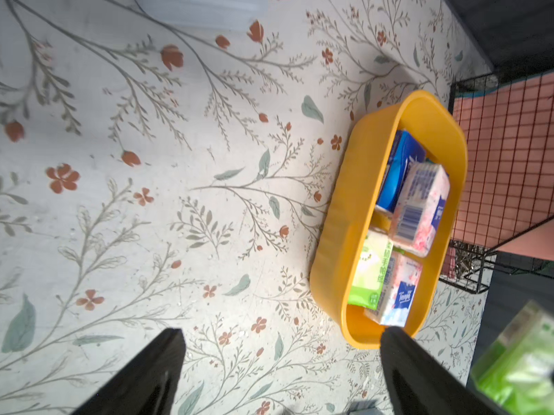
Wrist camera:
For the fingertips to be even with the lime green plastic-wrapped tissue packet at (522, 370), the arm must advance 1.4 in.
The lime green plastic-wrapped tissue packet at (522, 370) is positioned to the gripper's right.
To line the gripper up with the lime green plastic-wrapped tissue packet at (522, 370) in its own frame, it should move 6.8 in right and 3.2 in down.
